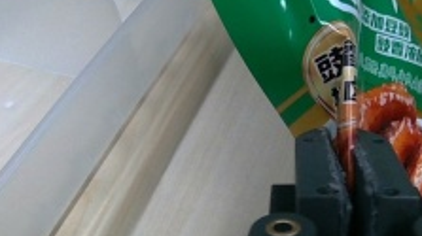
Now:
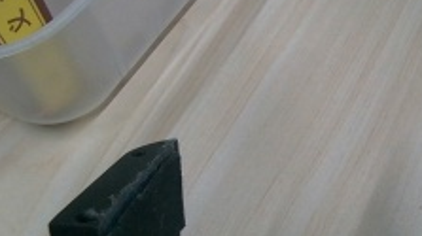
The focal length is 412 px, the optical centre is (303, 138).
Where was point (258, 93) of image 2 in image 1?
out of view
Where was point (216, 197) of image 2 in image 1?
out of view
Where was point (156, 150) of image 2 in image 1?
on the gripper
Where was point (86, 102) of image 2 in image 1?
out of view
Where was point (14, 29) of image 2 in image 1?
out of view
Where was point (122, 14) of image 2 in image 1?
out of view
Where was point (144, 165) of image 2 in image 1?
on the gripper
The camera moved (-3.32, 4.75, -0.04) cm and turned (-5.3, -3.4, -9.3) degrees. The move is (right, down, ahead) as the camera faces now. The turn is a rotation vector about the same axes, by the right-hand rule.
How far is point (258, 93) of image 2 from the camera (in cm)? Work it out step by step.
Same point in image 1: out of view, so can't triangulate
Estimated depth ≈ 17.2 cm
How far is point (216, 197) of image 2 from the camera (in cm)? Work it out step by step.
Same point in image 1: out of view, so can't triangulate
Estimated depth ≈ 14.8 cm
